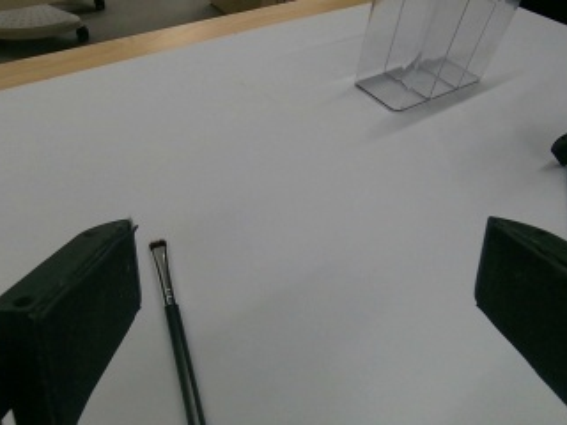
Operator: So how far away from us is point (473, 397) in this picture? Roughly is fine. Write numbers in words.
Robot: nineteen centimetres
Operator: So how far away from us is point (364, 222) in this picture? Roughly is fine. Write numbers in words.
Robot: twenty-six centimetres
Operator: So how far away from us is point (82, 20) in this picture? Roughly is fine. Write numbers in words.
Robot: one hundred seventy-six centimetres
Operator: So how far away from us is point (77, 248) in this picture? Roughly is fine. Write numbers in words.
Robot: eight centimetres
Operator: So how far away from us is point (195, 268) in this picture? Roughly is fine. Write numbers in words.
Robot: twenty-two centimetres
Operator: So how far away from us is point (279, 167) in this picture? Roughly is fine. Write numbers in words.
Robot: twenty-nine centimetres
